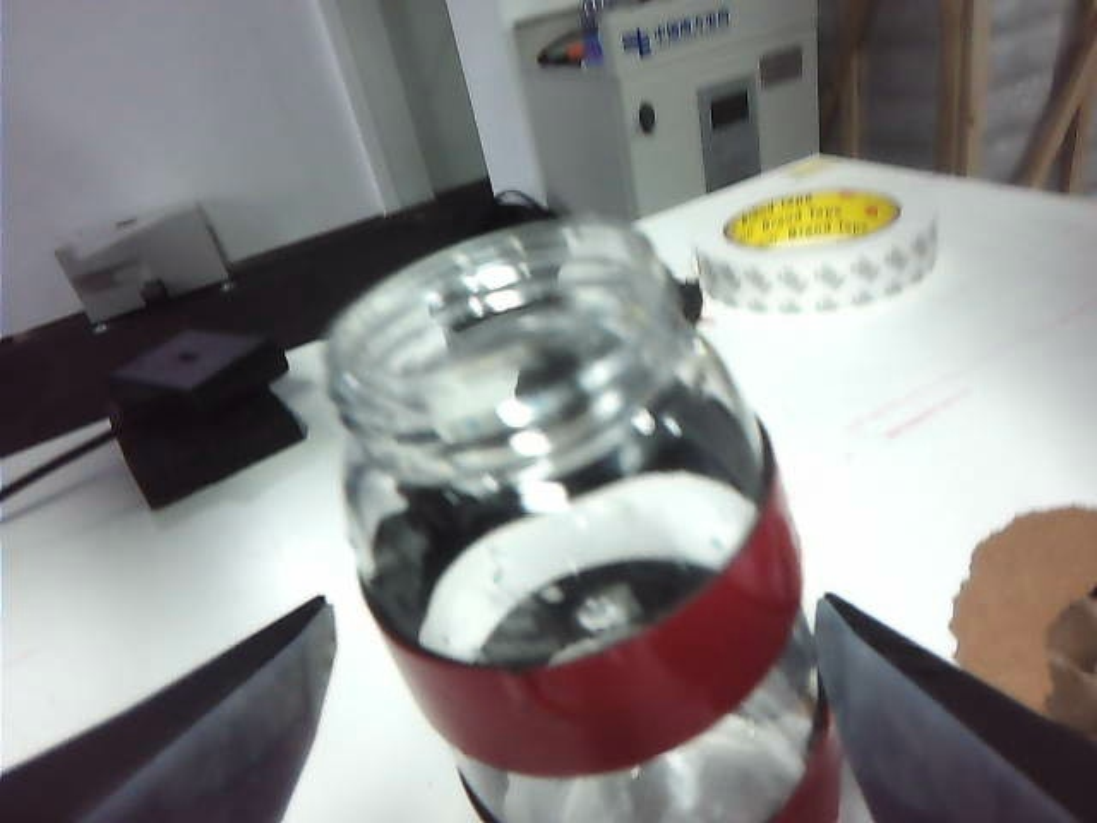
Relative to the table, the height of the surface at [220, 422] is 1.5 centimeters.
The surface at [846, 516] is 0.0 centimeters above the table.
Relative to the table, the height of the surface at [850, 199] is 2.1 centimeters.
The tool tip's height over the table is 8.6 centimeters.
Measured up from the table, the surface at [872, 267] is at 1.7 centimeters.
